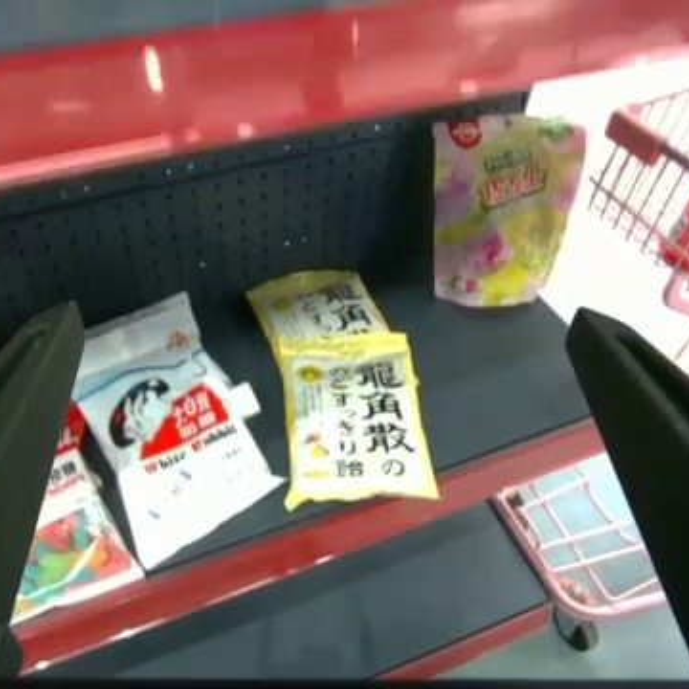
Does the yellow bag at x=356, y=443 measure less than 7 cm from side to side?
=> no
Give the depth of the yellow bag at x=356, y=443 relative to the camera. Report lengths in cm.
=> 55.9 cm
